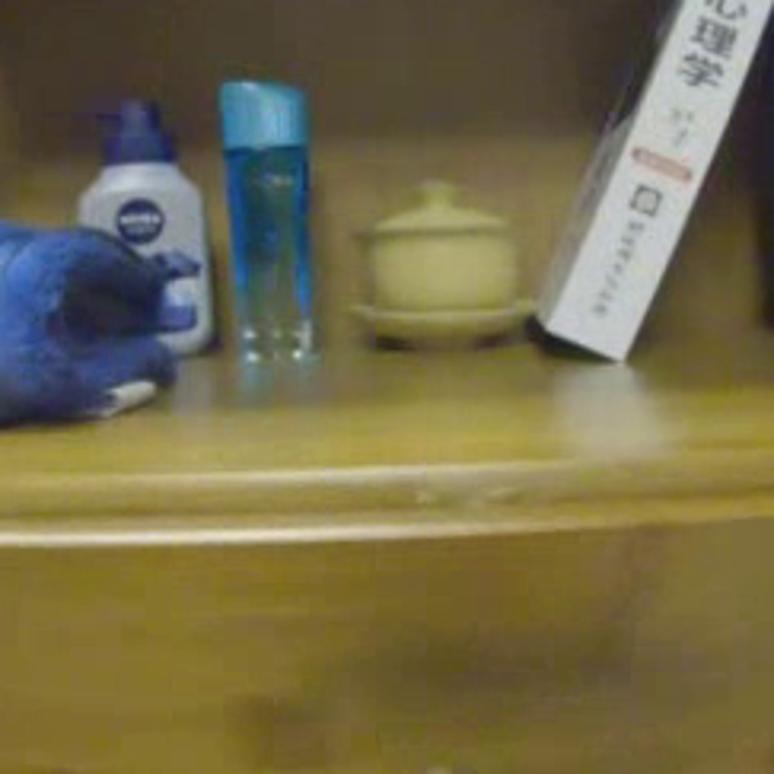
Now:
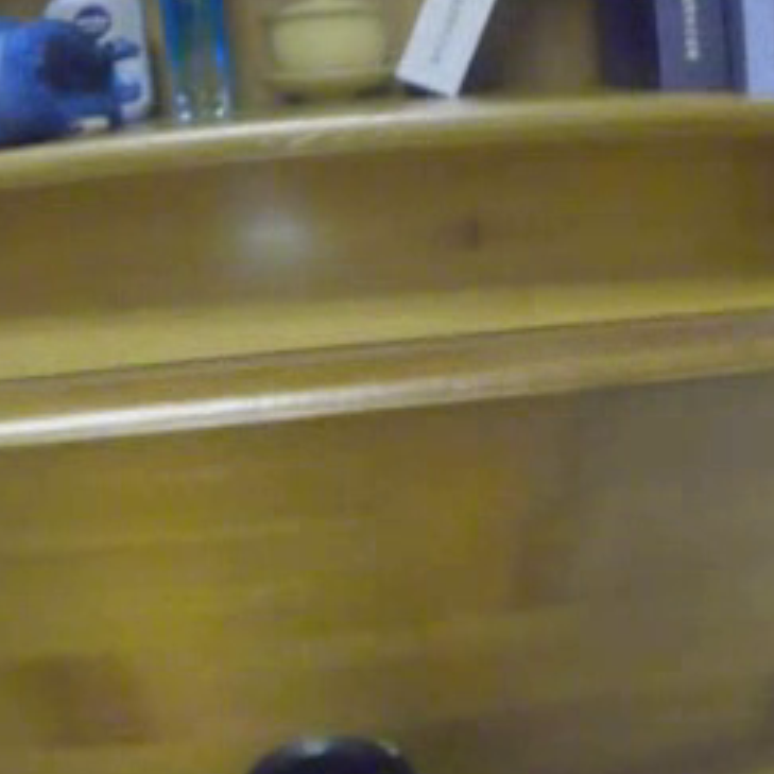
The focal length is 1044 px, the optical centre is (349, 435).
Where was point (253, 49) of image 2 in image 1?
[344, 273]
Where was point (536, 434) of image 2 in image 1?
moved
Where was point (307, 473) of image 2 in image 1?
moved
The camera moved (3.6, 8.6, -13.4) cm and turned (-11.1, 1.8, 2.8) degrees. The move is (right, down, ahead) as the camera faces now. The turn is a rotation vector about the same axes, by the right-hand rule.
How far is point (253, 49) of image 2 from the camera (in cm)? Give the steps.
Same point in image 1: (344, 273)
Lens distortion: too large to triangulate
Estimated depth ≈ 65.5 cm
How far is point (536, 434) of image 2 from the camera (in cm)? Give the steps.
Same point in image 1: it moved, so can't triangulate
Estimated depth ≈ 13.1 cm
